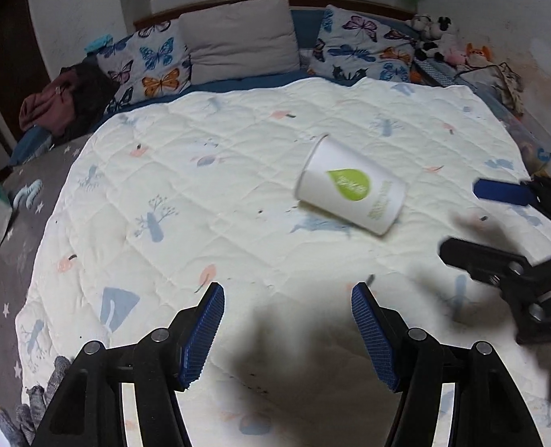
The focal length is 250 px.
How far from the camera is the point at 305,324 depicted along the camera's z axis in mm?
175

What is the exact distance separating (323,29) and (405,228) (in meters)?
1.39

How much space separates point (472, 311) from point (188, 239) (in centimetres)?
27.7

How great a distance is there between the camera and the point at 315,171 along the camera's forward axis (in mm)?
183

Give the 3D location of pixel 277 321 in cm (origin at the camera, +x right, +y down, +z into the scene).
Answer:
(0.1, 7.5, 17.8)

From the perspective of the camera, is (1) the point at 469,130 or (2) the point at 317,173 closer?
(2) the point at 317,173

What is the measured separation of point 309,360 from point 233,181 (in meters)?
0.19

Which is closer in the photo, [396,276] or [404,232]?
[396,276]

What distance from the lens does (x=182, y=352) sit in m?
0.07

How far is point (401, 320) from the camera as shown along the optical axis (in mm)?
81

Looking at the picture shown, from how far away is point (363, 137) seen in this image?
30.0cm

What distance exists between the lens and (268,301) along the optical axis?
188 millimetres

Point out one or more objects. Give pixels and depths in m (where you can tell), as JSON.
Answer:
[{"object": "cream quilt", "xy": [206, 201], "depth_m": 0.248}, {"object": "grey star-patterned sheet", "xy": [9, 288]}]

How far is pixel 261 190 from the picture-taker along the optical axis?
0.25 m

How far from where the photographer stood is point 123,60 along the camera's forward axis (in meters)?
0.98

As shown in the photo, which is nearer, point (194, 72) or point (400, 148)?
point (400, 148)

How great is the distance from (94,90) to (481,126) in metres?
1.72

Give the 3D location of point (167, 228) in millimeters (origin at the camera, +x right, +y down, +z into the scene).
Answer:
(-108, 5, 232)
